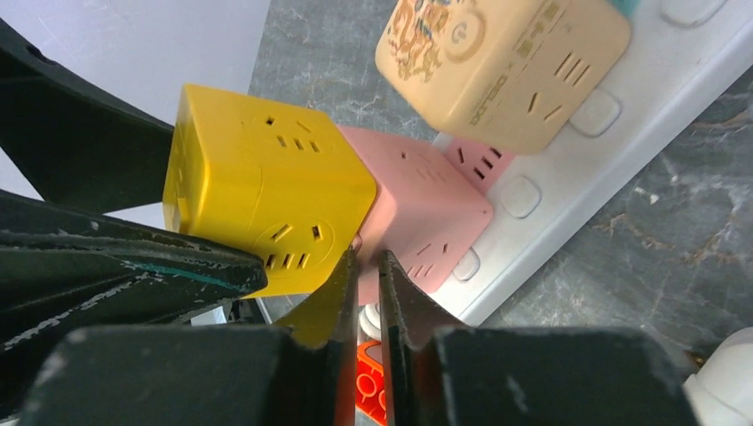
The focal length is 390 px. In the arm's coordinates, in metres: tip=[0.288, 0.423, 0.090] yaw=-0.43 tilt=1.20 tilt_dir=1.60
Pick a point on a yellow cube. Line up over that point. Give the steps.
Yellow cube: pixel (270, 185)
Going straight down, the gripper lands at: (370, 257)
Gap right in the picture ≈ 0.009 m (measured in the arm's xy plane; from this camera angle, the point appears left of the landing spot)
Gap up in the picture ≈ 0.022 m
Picture right, in the arm's axes = (cos(yaw), sin(yaw)) = (cos(-0.43), sin(-0.43)) = (0.909, -0.417)
Picture up, in the arm's axes = (-sin(yaw), cos(yaw)) = (0.417, 0.909)
Move = gap right · picture right + gap up · picture up = 0.009 · (0.909, -0.417) + 0.022 · (0.417, 0.909) = (0.017, 0.016) m
Goal = tip + move = (0.288, 0.423) + (0.017, 0.016) = (0.305, 0.439) m
Distance to move = √(0.017² + 0.016²) = 0.023 m
Lined up already (within 0.02 m)? 0.023 ≥ 0.02, so no
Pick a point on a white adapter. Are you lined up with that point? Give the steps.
White adapter: pixel (495, 66)
Going straight down, the gripper lands at: (370, 257)
Gap right in the picture ≈ 0.058 m
Gap up in the picture ≈ 0.055 m
Picture right, in the arm's axes = (cos(yaw), sin(yaw)) = (cos(-0.43), sin(-0.43)) = (0.909, -0.417)
Picture up, in the arm's axes = (-sin(yaw), cos(yaw)) = (0.417, 0.909)
Move = gap right · picture right + gap up · picture up = 0.058 · (0.909, -0.417) + 0.055 · (0.417, 0.909) = (0.076, 0.026) m
Goal = tip + move = (0.288, 0.423) + (0.076, 0.026) = (0.364, 0.449) m
Distance to move = √(0.076² + 0.026²) = 0.080 m
Lined up (within 0.02 m)? 0.080 ≥ 0.02, so no
